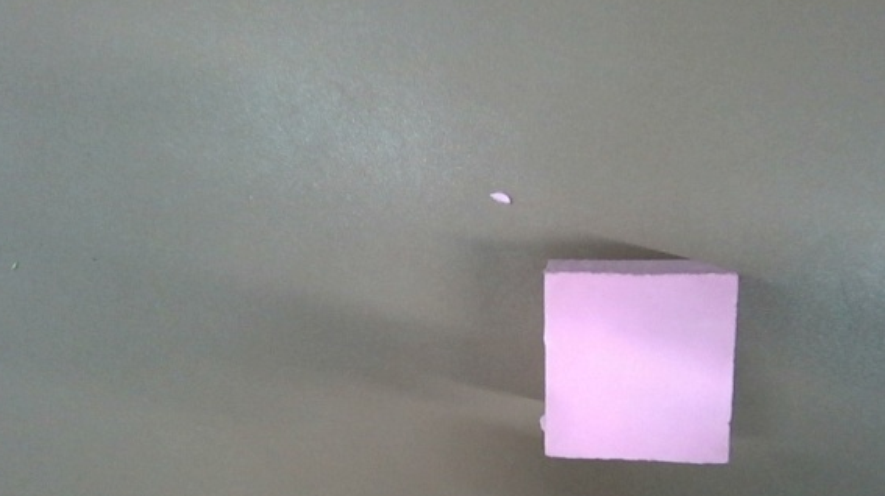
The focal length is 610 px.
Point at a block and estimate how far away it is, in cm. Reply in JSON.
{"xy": [639, 331], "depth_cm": 19.0}
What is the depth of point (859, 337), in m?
0.238
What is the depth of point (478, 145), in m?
0.245
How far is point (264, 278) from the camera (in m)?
0.269
